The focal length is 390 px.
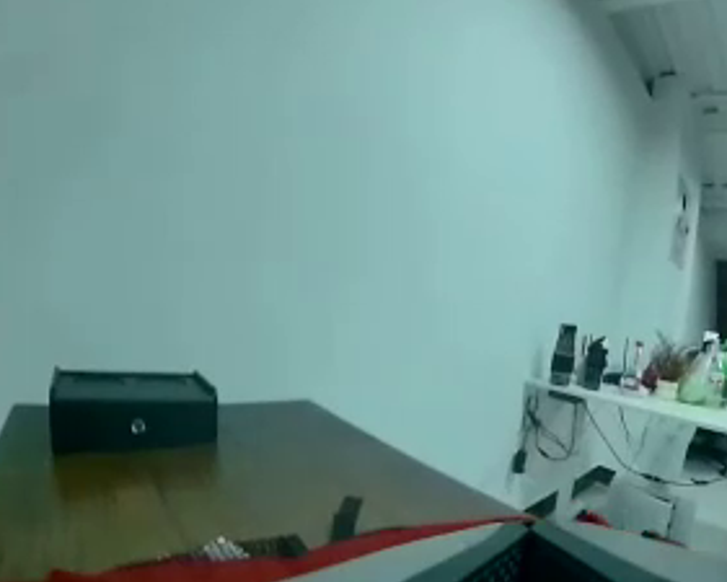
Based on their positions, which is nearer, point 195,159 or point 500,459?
point 195,159

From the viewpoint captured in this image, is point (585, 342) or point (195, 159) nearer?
point (195, 159)

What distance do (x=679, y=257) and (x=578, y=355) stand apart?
4.651 ft

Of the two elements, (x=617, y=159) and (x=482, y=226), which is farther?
(x=617, y=159)

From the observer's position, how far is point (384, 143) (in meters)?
0.994

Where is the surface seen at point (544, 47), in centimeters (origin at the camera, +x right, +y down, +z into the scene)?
(64.3, -100.8, 134.5)

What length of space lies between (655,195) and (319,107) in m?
2.177

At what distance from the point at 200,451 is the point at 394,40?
1.016m

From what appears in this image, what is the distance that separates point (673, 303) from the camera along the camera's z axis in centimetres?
209.3

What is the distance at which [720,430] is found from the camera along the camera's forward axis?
846 mm

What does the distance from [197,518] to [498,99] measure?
4.445ft

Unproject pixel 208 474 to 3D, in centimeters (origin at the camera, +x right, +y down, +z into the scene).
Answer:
(-22.0, 23.5, 50.8)

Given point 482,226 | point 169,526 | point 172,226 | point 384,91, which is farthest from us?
point 482,226

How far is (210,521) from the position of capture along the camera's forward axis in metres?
0.403

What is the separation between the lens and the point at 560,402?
1414 mm

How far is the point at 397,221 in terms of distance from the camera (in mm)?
1039

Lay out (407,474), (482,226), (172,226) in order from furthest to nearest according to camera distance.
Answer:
(482,226)
(172,226)
(407,474)

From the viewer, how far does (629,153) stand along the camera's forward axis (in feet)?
6.319

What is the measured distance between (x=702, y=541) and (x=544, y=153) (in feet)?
7.150

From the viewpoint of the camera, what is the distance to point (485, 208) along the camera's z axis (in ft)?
4.036

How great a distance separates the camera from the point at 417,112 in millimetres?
1043

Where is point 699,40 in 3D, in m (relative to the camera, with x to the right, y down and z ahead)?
(1.867, -1.677, 1.619)

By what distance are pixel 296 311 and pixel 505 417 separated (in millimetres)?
950
